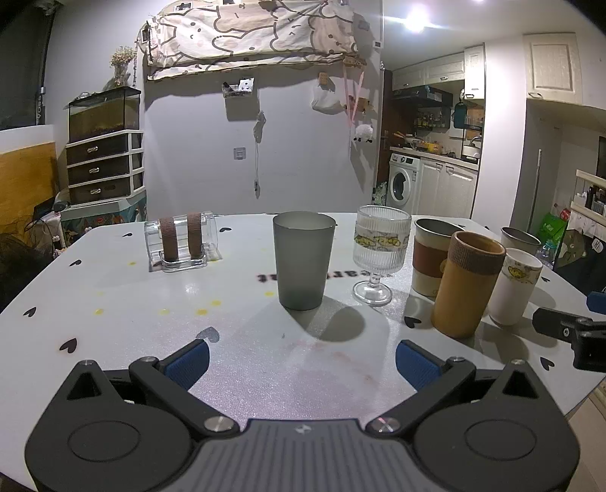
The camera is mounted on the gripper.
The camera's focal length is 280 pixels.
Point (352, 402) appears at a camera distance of 23.8 cm.
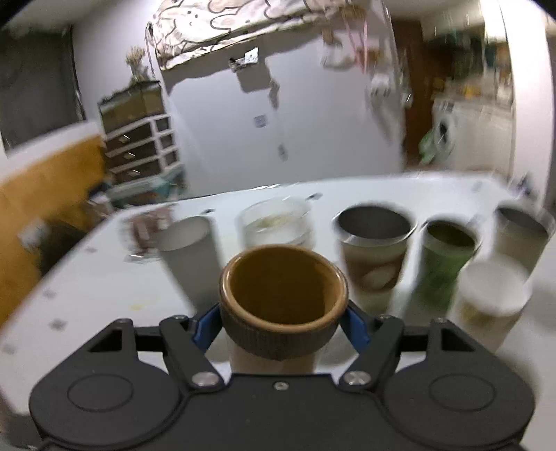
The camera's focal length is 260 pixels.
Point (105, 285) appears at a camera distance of 41.0 cm.
